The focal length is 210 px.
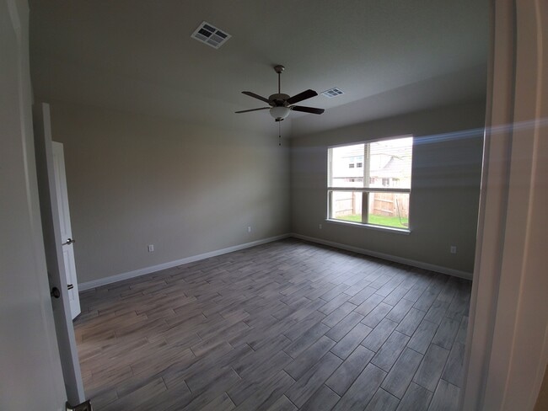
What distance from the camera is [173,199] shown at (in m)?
4.02

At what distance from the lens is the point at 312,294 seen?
9.77 feet

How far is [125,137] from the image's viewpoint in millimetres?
3473

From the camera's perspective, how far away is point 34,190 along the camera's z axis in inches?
22.7

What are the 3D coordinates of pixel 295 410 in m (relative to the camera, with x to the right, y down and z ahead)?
(0.15, 1.44, 1.49)

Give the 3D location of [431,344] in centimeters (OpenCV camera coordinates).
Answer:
(152, 135, 205)

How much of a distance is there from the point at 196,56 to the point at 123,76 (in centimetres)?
118

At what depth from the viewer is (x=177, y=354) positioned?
2004 millimetres

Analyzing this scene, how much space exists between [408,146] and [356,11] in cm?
277

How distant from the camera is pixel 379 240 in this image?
4.35m

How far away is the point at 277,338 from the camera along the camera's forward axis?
2.16 meters

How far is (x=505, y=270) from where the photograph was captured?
0.41 m

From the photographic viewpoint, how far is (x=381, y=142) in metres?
4.26

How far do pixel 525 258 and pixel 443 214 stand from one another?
13.0 feet

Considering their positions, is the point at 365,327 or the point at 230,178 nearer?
the point at 365,327

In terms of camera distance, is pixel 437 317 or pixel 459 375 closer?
pixel 459 375

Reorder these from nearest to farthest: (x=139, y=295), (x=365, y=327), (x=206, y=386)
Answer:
1. (x=206, y=386)
2. (x=365, y=327)
3. (x=139, y=295)

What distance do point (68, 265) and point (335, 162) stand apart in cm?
500

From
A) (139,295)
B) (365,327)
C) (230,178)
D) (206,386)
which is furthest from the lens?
(230,178)

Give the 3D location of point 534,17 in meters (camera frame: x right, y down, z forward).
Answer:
(0.44, -0.32, 0.36)

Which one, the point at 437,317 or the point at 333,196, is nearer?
the point at 437,317

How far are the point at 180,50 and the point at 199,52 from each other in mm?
195

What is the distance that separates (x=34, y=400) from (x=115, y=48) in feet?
10.0
